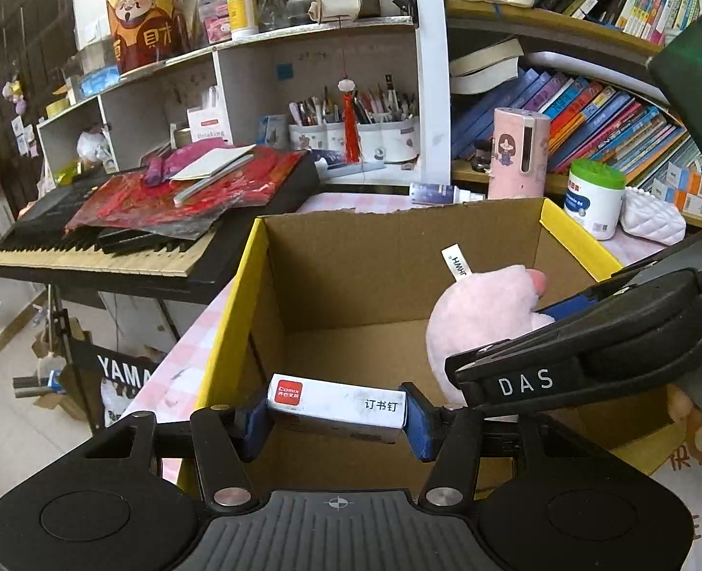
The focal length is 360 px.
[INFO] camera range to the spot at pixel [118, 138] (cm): 75.7
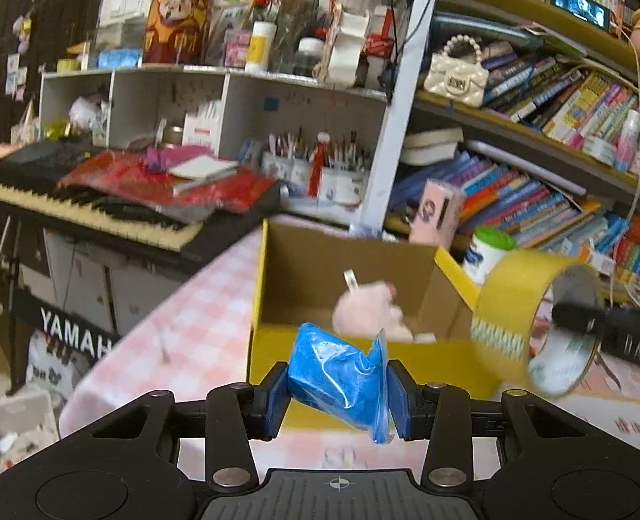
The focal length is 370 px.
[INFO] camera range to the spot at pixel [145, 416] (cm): 8.4
